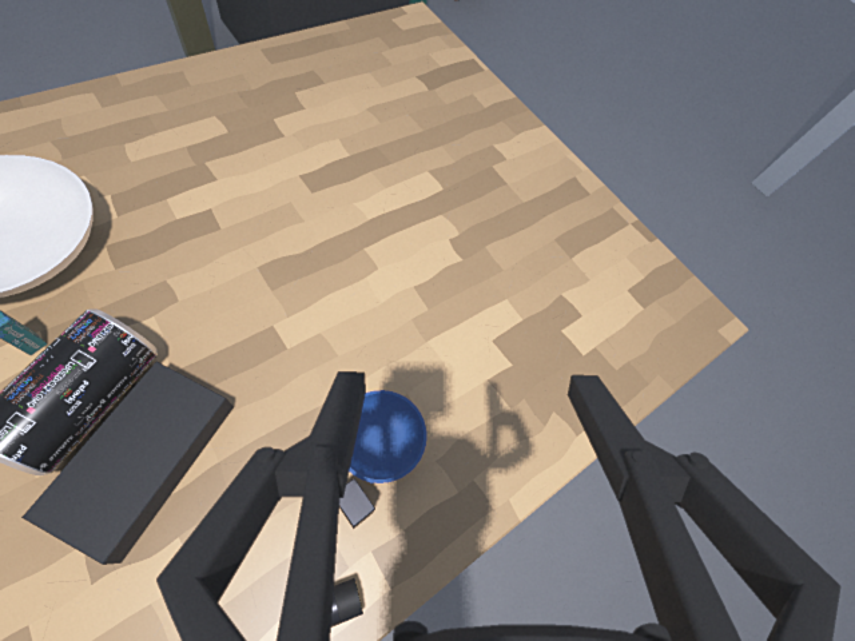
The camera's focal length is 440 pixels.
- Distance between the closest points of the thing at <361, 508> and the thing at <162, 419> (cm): 12.3
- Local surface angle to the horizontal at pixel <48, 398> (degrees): 24
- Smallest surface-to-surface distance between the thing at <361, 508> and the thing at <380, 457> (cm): 0.6
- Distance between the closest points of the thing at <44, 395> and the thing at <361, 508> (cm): 20.0
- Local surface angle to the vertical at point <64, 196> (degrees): 49
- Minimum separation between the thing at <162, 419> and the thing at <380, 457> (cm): 9.6
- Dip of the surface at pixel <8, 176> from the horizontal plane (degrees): 52
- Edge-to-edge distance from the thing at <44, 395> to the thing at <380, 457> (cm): 17.0
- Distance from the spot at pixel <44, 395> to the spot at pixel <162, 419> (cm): 7.9
